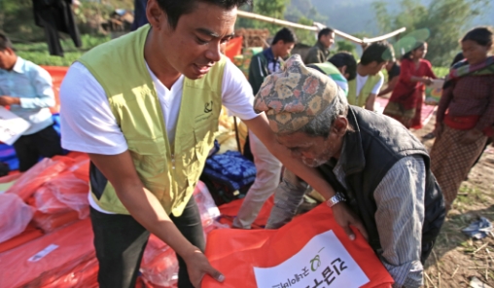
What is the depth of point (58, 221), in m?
2.297
